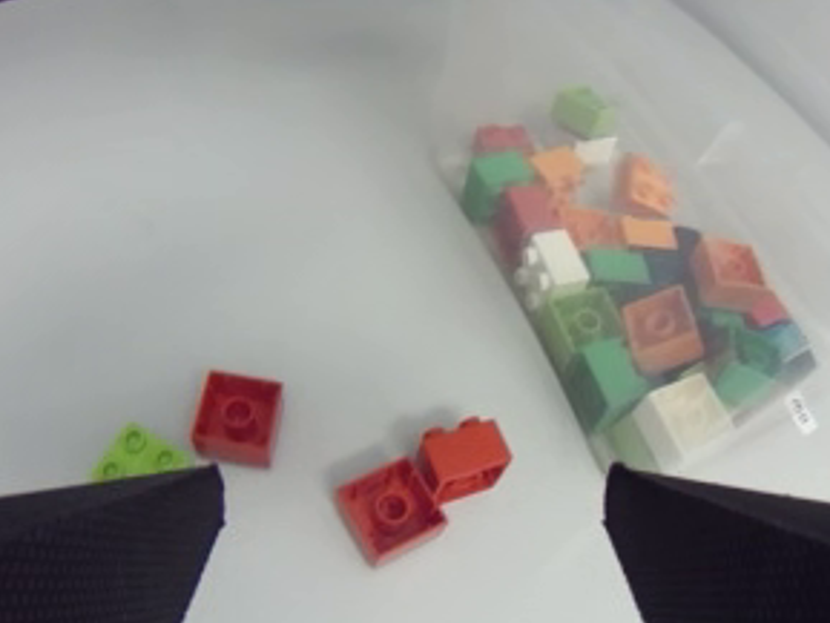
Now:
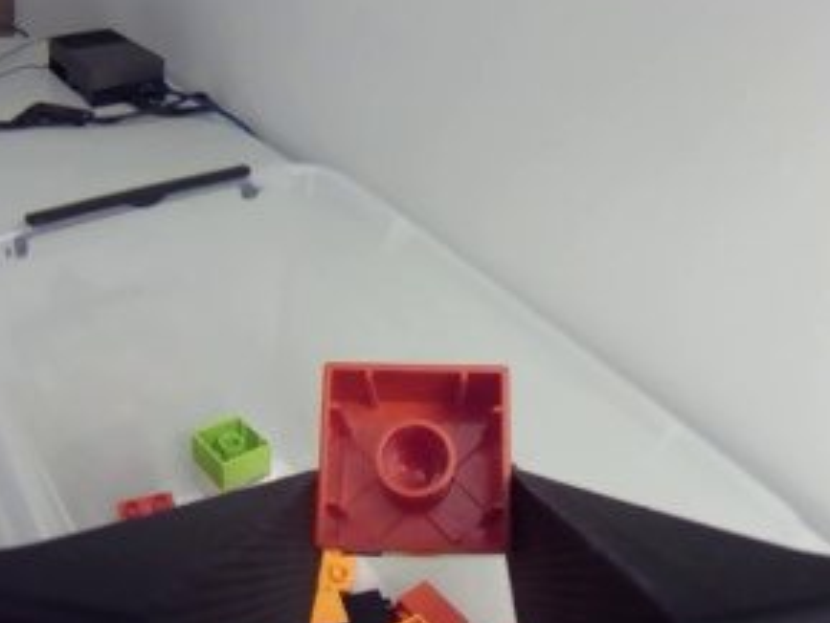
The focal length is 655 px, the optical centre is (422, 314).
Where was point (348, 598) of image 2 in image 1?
[675, 229]
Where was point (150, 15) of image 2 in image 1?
out of view
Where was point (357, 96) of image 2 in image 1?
out of view
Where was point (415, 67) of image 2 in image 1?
out of view
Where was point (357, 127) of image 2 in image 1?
out of view
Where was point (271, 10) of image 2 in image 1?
out of view
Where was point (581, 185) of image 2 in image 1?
out of view
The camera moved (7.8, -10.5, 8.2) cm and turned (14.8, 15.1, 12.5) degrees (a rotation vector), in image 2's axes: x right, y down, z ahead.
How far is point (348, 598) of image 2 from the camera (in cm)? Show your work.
Match in image 1: (675, 229)
Lens distortion: too large to triangulate
Estimated depth: about 28.4 cm
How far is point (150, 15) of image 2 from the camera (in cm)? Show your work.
Match in image 1: out of view, so can't triangulate
Estimated depth: about 92.3 cm
